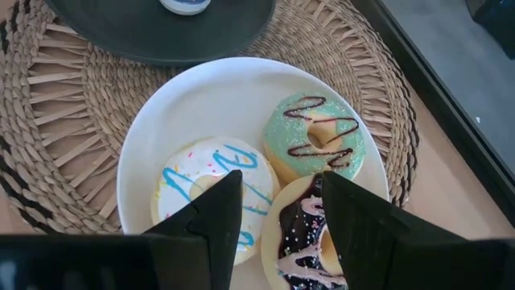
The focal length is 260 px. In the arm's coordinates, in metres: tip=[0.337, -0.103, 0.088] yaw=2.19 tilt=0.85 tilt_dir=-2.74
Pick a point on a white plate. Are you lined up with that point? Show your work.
White plate: pixel (219, 100)
Going straight down, the gripper lands at: (253, 216)
Offset right in the image: about -0.024 m
Offset up in the image: about 0.097 m
Image right, in the arm's axes = (cos(yaw), sin(yaw)) = (cos(2.19), sin(2.19)) = (-0.580, 0.814)
Image up, in the arm's axes = (-sin(yaw), cos(yaw)) = (-0.814, -0.580)
Move = offset right * image right + offset up * image up = -0.024 * (-0.580, 0.814) + 0.097 * (-0.814, -0.580) = (-0.065, -0.076) m
Goal = tip + move = (0.337, -0.103) + (-0.065, -0.076) = (0.272, -0.179) m
Distance to move = sqrt((-0.065)^2 + (-0.076)^2) = 0.100 m
Lined up (within 0.02 m)? 0.100 >= 0.02, so no
